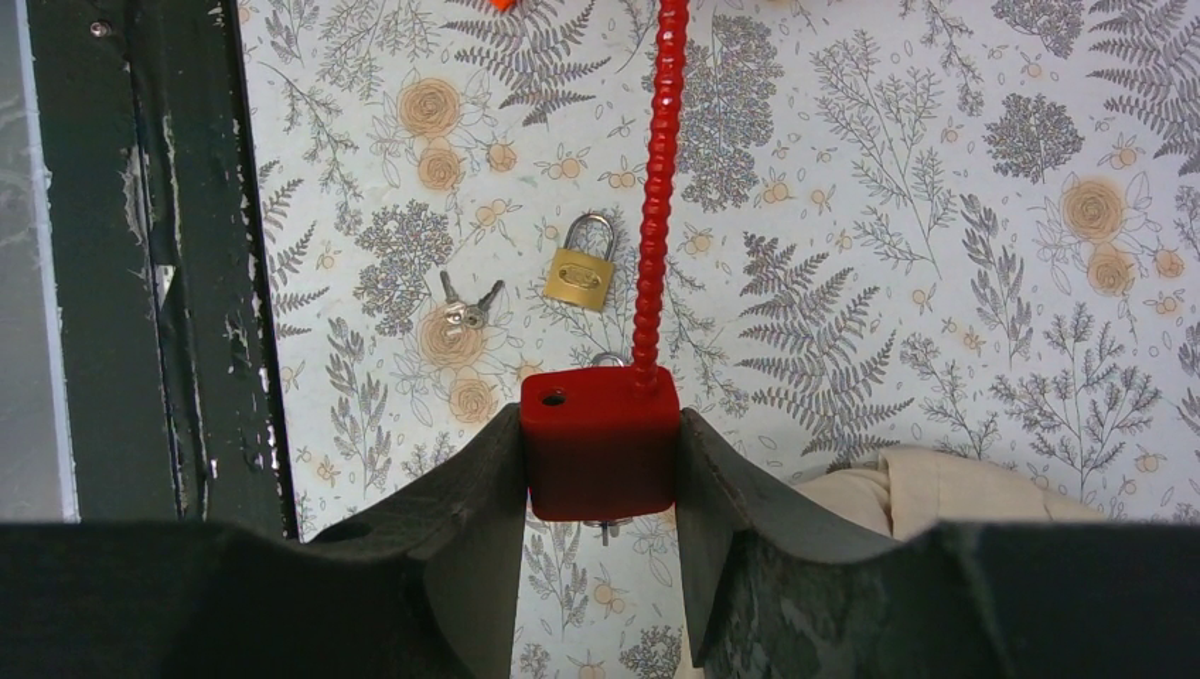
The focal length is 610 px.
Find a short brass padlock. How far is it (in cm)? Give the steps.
Position in the image: (580, 275)
Endpoints: (558, 251), (615, 268)
Span in the image = sqrt((615 - 558)**2 + (268 - 251)**2) = 59 px
Actual span ~ 3.6 cm
Distance = focal length * actual span / span in the image = 610 * 3.6 / 59 = 37.2 cm
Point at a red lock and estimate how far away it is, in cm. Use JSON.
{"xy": [597, 425], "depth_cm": 12.5}
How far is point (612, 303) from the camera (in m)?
0.378
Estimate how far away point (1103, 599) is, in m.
0.031
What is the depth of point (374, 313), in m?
0.377
